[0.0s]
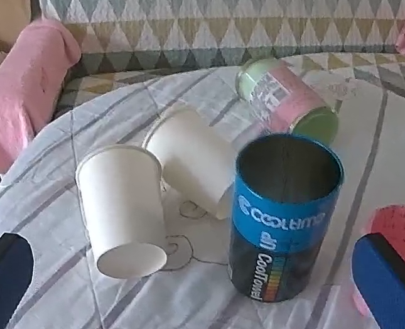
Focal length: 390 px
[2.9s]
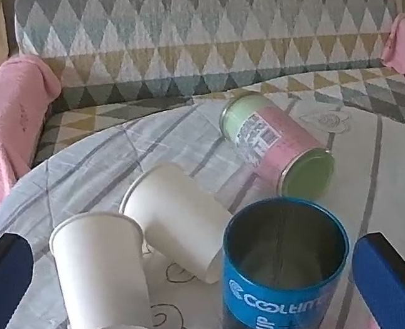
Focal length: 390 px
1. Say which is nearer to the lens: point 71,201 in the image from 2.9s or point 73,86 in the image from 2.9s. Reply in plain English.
Pretty sure it's point 71,201 in the image from 2.9s.
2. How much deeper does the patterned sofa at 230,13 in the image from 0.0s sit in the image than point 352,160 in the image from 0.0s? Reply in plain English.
Depth difference is 938 mm.
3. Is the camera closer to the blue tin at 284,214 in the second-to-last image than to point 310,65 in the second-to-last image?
Yes.
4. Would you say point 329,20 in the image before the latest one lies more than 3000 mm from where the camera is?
No.
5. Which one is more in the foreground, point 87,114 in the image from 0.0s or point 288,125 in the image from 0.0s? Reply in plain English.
Looks like point 288,125 in the image from 0.0s.
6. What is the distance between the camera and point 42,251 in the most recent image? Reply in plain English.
Roughly 320 mm.
